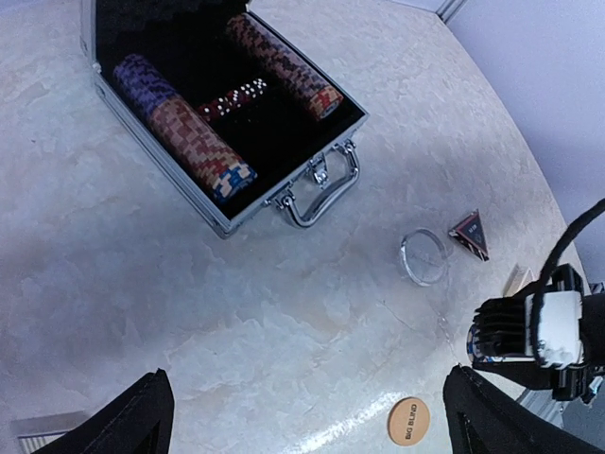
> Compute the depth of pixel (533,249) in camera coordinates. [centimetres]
Measured from the camera, pixel (533,249) is 43.5 centimeters away.
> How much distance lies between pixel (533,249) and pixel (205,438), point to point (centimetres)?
The Euclidean distance from pixel (533,249) to pixel (205,438) measures 50.2 centimeters.
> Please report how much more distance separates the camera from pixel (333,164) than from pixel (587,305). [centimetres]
Pixel (333,164) sits deeper in the scene than pixel (587,305), by 16.8 centimeters.
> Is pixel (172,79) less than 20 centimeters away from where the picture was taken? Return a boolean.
false
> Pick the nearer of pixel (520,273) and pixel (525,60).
When pixel (520,273) and pixel (525,60) are compared by distance to the camera, the closer is pixel (520,273).
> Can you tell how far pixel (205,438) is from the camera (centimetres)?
In this image, the depth of pixel (205,438) is roughly 21.0 centimeters.
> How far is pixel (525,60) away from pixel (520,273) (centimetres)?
Measured in 3D, the distance from pixel (525,60) to pixel (520,273) is 49.3 centimeters.
